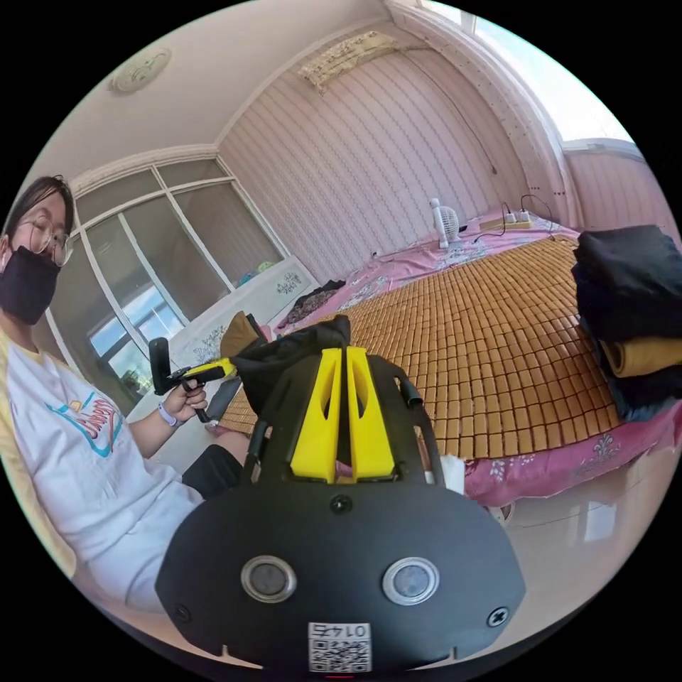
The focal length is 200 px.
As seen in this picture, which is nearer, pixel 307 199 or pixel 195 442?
pixel 195 442

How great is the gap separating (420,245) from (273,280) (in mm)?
1634

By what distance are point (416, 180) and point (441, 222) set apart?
36.31 inches

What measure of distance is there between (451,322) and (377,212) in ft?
6.183

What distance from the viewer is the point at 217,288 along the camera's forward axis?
5.765ft

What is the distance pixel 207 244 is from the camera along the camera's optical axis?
1.688 m

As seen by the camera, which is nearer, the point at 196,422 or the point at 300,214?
the point at 196,422

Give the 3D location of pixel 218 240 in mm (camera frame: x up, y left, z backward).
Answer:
(1193, 1392, -1799)

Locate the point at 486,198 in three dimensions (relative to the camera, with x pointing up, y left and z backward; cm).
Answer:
(149.5, -146.0, -134.9)

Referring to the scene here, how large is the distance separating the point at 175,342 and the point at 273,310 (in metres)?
1.042

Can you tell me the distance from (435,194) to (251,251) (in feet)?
7.173

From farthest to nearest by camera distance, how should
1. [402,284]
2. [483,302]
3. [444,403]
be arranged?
[402,284], [483,302], [444,403]

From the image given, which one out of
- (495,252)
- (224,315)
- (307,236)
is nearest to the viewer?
(495,252)

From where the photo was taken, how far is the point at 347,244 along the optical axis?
222.9cm

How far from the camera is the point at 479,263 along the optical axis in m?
0.766

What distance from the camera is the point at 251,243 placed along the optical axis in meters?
2.156

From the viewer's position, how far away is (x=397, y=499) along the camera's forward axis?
0.044 m

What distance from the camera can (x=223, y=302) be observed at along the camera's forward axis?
1717 mm

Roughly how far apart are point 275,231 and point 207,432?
2.498 meters

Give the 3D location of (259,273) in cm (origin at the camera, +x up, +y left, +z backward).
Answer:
(88.5, 100.4, -220.4)

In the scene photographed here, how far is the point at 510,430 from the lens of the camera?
0.265 m

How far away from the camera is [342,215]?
2.008 meters

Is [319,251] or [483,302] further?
[319,251]
